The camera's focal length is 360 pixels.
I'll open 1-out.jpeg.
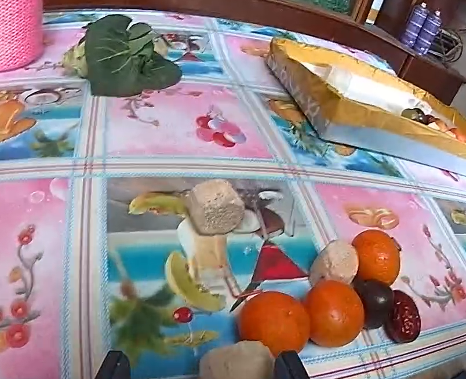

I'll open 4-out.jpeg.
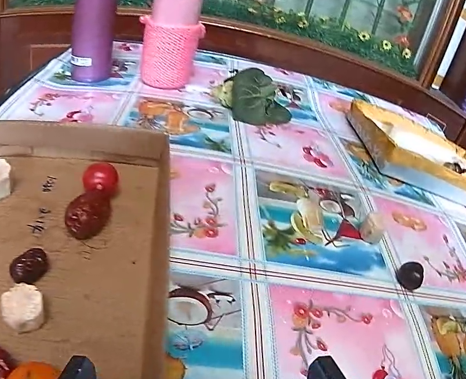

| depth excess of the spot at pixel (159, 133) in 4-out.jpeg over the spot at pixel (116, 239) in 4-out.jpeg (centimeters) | 7.0 |
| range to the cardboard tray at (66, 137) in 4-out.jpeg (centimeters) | 30.4 |
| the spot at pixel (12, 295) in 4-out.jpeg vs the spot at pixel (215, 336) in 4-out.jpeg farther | spot at pixel (215, 336) in 4-out.jpeg |
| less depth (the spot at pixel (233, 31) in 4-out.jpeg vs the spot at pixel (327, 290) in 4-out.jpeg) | spot at pixel (327, 290) in 4-out.jpeg |
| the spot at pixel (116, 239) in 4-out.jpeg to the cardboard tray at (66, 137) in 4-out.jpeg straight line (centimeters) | 12.6 |
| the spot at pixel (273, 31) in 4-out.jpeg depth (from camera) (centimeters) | 130.3 |
